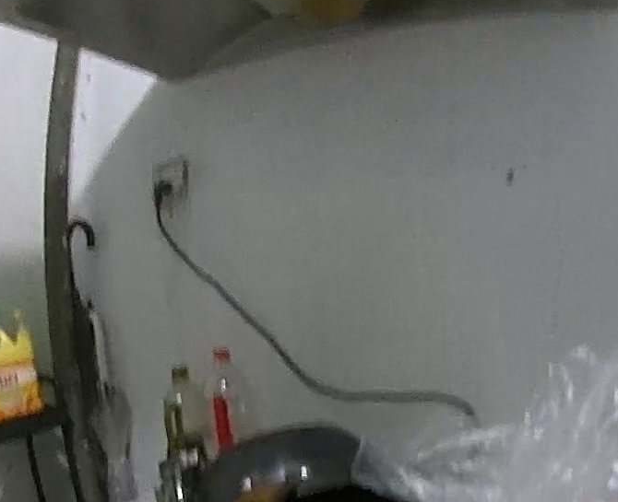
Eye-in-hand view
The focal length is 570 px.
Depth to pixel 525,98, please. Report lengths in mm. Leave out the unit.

856

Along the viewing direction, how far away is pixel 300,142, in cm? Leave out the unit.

104.0

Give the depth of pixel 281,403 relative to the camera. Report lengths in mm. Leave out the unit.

1015

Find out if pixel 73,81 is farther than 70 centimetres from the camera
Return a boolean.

True

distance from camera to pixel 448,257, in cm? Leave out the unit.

89.2

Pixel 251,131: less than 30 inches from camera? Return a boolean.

False

